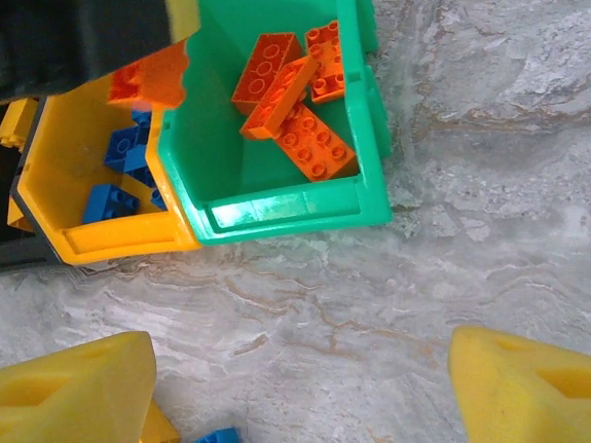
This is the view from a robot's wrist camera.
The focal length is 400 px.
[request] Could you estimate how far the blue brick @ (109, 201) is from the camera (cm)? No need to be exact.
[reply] 30
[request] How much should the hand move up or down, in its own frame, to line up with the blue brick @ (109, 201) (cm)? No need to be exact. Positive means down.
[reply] 6
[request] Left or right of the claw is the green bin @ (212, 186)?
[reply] left
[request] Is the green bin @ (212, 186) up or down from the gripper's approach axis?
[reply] down
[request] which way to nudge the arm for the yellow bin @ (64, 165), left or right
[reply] left
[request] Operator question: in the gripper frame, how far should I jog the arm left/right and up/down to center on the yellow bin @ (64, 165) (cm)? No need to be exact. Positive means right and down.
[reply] [-17, 3]
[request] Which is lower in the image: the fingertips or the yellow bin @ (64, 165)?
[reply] the fingertips
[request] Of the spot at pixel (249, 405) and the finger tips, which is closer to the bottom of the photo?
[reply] the spot at pixel (249, 405)
